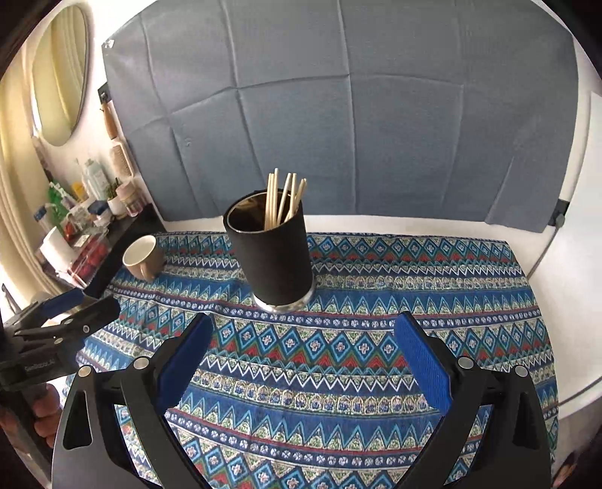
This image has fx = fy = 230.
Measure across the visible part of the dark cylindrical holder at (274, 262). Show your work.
Real size ≈ 19.3 cm
Opposite edges: (259, 190), (278, 312)
Size in the image = √((278 − 259)² + (312 − 190)²) = 123 px
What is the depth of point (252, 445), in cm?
21.4
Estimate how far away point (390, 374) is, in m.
0.266
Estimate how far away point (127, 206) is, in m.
0.538
